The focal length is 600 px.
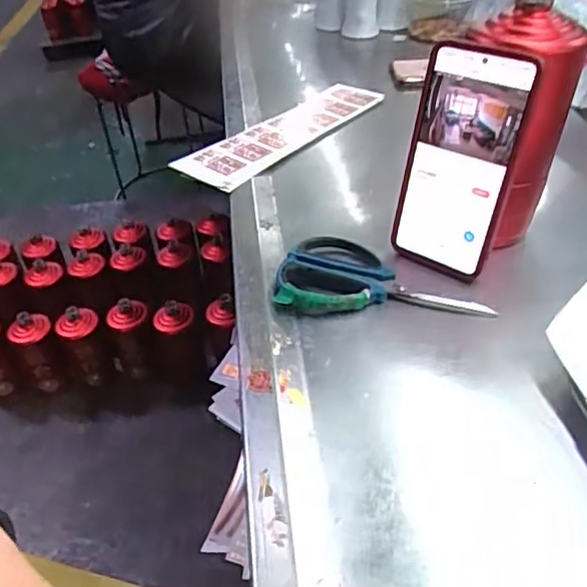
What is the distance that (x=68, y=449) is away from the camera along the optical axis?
1.130 meters

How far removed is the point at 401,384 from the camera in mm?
410

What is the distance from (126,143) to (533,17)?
5.623 ft

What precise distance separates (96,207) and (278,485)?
1480 millimetres

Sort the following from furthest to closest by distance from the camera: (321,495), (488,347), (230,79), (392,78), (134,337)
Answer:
(134,337) > (392,78) > (230,79) > (488,347) > (321,495)

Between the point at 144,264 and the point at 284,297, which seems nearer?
the point at 284,297

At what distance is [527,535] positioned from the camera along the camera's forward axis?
1.091ft

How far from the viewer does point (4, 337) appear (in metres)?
1.106

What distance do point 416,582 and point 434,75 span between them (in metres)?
0.350

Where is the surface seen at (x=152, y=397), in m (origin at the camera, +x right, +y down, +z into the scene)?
(-0.272, 0.201, 1.150)

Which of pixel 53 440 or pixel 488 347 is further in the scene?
pixel 53 440

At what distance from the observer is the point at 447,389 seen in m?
0.407

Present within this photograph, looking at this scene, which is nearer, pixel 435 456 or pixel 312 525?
pixel 312 525

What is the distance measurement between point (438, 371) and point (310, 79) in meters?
0.835

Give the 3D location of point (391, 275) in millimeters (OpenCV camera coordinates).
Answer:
(78, -14, 486)

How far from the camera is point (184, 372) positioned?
3.761 feet

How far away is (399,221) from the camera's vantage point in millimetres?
510

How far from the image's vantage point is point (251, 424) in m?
0.383

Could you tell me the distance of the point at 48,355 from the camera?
112.3 cm

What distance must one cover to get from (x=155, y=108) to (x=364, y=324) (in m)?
1.502

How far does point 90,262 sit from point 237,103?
0.616m

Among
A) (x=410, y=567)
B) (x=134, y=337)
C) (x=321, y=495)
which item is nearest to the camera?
(x=410, y=567)

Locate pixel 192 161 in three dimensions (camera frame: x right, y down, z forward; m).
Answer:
(-0.107, -0.140, 0.640)
